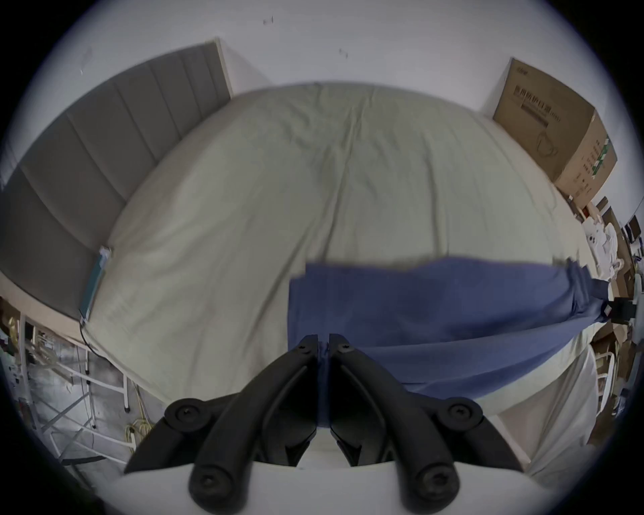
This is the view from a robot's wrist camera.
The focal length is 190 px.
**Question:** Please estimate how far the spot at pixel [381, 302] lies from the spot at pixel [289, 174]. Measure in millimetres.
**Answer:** 234 mm

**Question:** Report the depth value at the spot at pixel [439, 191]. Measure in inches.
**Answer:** 10.3 in

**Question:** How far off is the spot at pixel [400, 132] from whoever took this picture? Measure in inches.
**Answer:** 14.1 in

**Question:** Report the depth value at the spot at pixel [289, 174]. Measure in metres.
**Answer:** 0.284 m

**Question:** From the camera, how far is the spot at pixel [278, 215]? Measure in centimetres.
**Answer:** 24.2 cm

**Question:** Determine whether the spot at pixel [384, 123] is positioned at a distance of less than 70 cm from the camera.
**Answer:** yes

